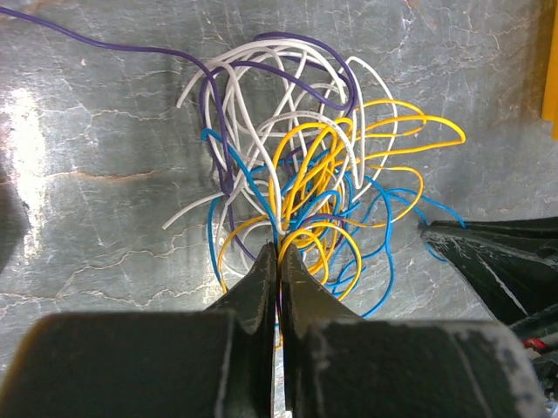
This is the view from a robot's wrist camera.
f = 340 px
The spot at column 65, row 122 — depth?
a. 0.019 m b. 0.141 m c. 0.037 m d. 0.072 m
b.
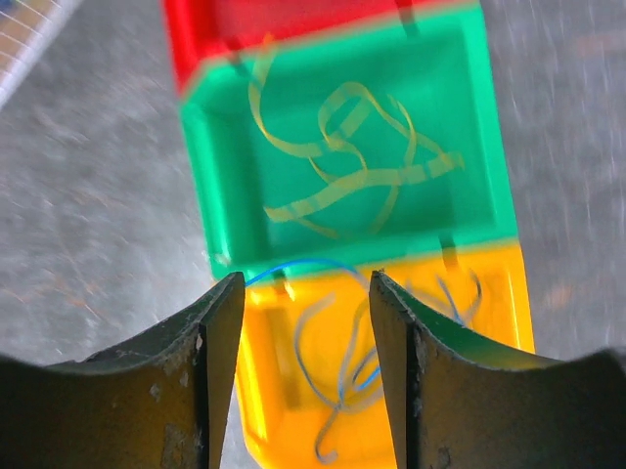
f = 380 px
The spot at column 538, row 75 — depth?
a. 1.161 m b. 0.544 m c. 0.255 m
c.
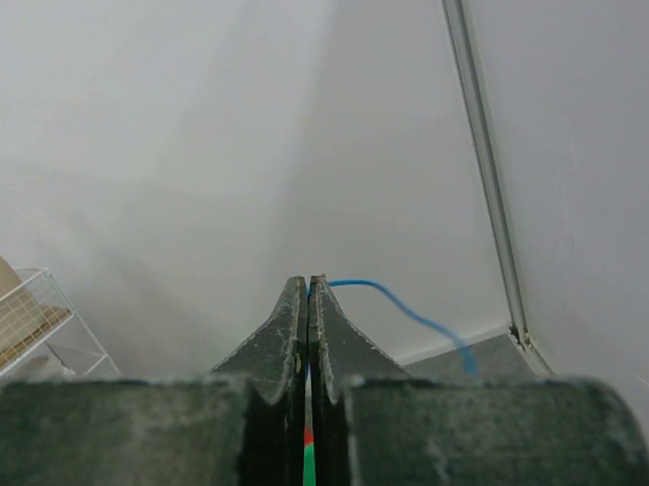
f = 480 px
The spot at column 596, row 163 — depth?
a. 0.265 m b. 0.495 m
b.
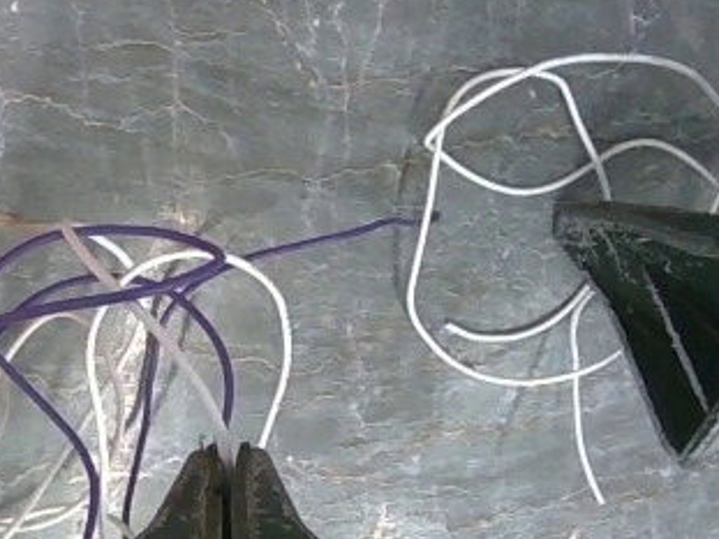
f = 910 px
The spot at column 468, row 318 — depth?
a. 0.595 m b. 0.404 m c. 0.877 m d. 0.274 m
d.
